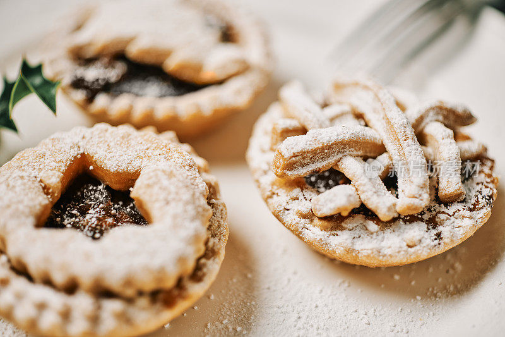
### Please report the distance between the lens and the sugar-dusted pastry seen at [372, 172]. A rough figure will do. Answer in a sentence.
The camera is 0.16 meters from the sugar-dusted pastry seen at [372, 172].

### If I'm looking through this camera, how far away is the golden pastry crust seen at [367, 226]? A rough figure will do. Tell me briefly.
Estimated at 0.16 meters.

### real length of the sugar-dusted pastry seen at [372, 172]? A rough figure will do. Tell me briefly.
Around 0.07 meters long.

